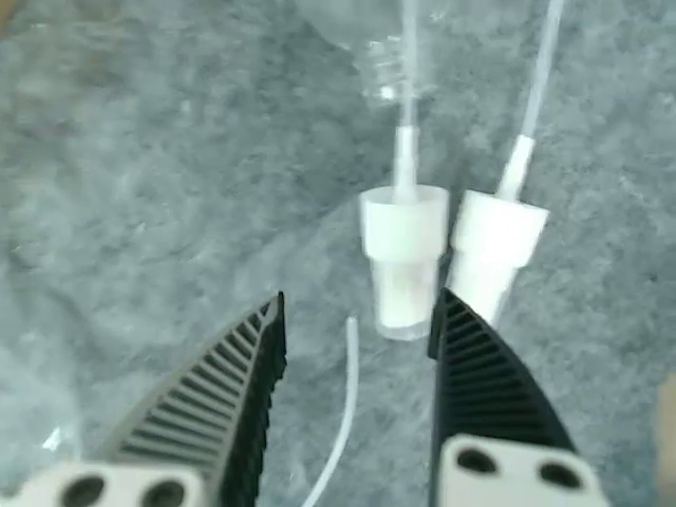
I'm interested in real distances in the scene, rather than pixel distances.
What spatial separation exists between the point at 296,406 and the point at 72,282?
8.2 cm

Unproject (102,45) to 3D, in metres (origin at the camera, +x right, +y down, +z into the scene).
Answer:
(-0.066, -0.060, 0.136)

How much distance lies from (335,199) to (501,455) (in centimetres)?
8.8

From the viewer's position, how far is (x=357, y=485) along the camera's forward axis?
0.163 meters

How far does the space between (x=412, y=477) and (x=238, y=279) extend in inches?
3.50

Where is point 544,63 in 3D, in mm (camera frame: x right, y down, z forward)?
(57, -53, 132)

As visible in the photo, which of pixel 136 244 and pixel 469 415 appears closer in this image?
pixel 469 415

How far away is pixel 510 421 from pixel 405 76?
3.73 inches

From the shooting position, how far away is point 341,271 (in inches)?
5.80

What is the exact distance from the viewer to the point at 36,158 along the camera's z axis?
0.143 metres

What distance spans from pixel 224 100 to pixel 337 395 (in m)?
0.098

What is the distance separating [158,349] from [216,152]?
66 millimetres

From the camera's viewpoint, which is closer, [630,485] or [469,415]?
[469,415]

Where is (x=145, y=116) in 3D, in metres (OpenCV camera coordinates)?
(-0.056, -0.041, 0.139)

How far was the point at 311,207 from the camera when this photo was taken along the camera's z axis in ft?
0.470

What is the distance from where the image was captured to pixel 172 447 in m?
0.082

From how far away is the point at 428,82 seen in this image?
13.4cm

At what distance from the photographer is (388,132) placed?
0.138 m

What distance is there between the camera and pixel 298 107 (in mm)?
136

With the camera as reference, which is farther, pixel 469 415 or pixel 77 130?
pixel 77 130

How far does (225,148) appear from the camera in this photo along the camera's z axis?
14.0cm
